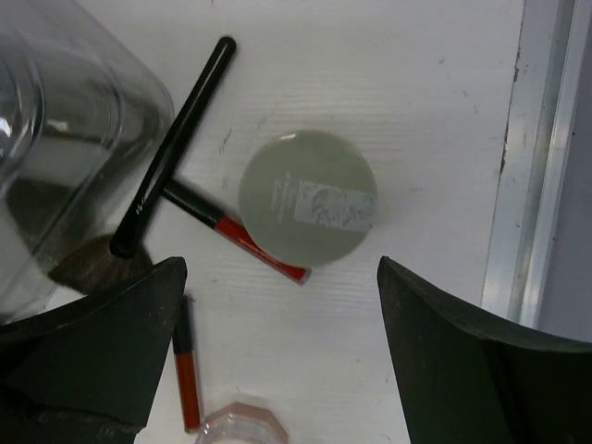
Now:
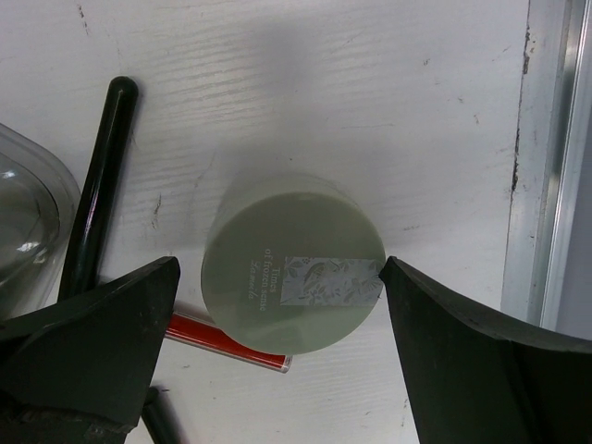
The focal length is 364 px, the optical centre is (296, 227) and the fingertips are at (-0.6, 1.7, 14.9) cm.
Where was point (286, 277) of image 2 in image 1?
[299, 197]
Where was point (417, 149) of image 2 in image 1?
[428, 126]
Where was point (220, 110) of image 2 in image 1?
[289, 73]
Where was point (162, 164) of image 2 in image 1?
[238, 106]
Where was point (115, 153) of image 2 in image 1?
[207, 91]
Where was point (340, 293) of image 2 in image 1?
[340, 218]
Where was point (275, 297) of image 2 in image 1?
[290, 212]
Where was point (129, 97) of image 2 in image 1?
[229, 53]
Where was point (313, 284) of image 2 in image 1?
[319, 206]
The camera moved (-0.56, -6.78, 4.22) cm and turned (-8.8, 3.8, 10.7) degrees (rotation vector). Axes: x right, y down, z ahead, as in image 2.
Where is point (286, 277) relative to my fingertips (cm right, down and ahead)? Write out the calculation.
Match in image 1: (299, 197)
Lens distortion: small
Without the rotation = (299, 197) rotated by (8.8, -3.8, -10.7) degrees = (264, 142)
Shift in y = 142 - 277 = -135 px
Pixels from centre = 142 - 227 = -85 px
Depth = (focal length * move down - pixels from centre * move ahead) / shift = (364 * (-6.78) - (-85) * 4.22) / (-135) = (-2467.92 - (-358.7)) / (-135) = -2109.22 / (-135) = 15.6 cm
Right of the camera = (x - centre x) * depth / focal length = (286 - 296) * 15.6 / 364 = -0.4 cm
Down from the camera = (y - centre y) * depth / focal length = (277 - 227) * 15.6 / 364 = 2.1 cm
From the fingertips = (right, down, depth) - fingertips = (-0.4, 2.1, 15.6) - (-0.6, 1.7, 14.9) = (0.2, 0.4, 0.7) cm
Is that point where the fingertips would close? yes
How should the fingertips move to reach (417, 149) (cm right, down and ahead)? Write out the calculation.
Match in image 1: (428, 126)
Lens distortion: small
Without the rotation = (428, 126) rotated by (8.8, -3.8, -10.7) degrees = (382, 44)
Shift in y = 44 - 149 = -105 px
Pixels from centre = 44 - 227 = -183 px
Depth = (focal length * move down - pixels from centre * move ahead) / shift = (364 * (-6.78) - (-183) * 4.22) / (-105) = (-2467.92 - (-772.26)) / (-105) = -1695.66 / (-105) = 16.1 cm
Right of the camera = (x - centre x) * depth / focal length = (417 - 296) * 16.1 / 364 = 5.4 cm
Down from the camera = (y - centre y) * depth / focal length = (149 - 227) * 16.1 / 364 = -3.5 cm
From the fingertips = (right, down, depth) - fingertips = (5.4, -3.5, 16.1) - (-0.6, 1.7, 14.9) = (6.0, -5.2, 1.2) cm
Is that point where the fingertips would close? no
